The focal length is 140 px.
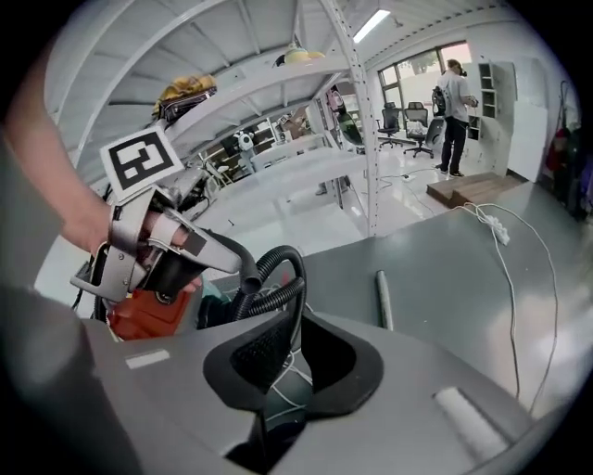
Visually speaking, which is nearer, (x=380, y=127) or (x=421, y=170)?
(x=421, y=170)

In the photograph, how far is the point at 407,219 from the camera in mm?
1061

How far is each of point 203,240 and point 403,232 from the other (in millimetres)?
797

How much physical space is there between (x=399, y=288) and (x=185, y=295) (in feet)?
2.122

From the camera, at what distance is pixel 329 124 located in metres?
0.819

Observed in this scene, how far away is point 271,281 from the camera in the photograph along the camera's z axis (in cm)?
64.6

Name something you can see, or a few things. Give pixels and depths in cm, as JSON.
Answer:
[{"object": "wand", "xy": [383, 299], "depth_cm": 42.1}]

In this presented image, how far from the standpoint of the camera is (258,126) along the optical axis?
393.3cm

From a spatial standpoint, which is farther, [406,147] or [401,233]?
[406,147]

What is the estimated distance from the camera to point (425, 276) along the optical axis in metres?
0.416

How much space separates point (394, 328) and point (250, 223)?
4.761 feet

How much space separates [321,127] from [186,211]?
3.352ft

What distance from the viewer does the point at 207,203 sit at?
2.168ft

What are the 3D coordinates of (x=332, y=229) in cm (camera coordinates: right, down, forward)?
(24.5, -7.2, 96.9)

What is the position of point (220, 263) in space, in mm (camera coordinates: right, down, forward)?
(-83, 25, 137)

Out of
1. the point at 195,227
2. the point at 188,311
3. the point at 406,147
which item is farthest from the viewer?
the point at 406,147

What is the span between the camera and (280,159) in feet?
3.317

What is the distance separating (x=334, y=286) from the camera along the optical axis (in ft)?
1.757
